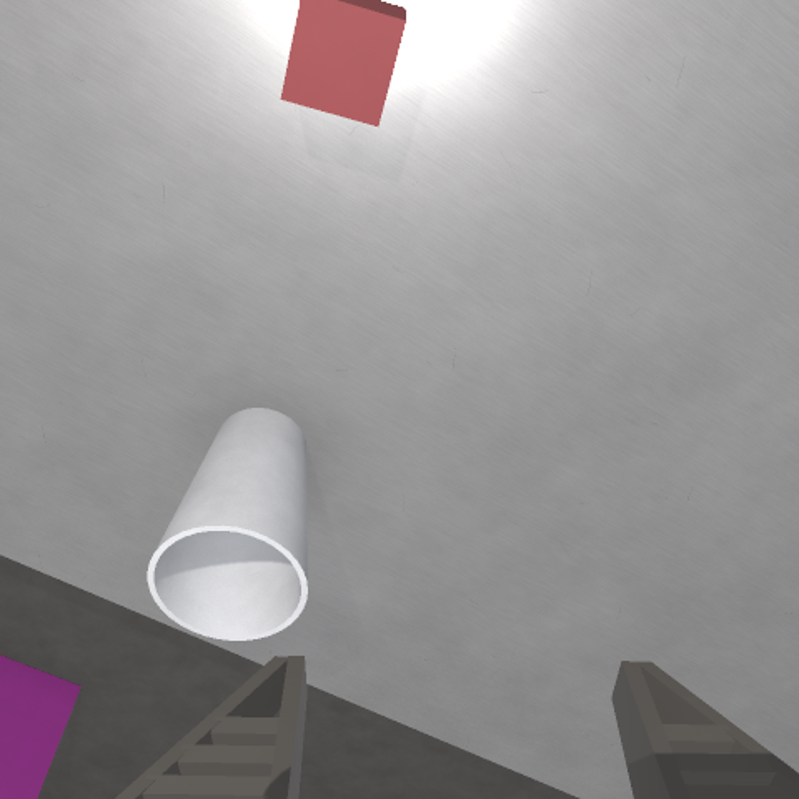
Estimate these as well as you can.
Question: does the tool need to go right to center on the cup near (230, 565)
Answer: no

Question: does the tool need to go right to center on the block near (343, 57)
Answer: no

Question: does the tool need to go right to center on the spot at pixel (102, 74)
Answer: no

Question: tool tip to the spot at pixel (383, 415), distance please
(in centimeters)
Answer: 35.4 centimeters

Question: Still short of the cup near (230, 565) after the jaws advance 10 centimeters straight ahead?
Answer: yes

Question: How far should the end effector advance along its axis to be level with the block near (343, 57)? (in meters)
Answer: 0.271 meters

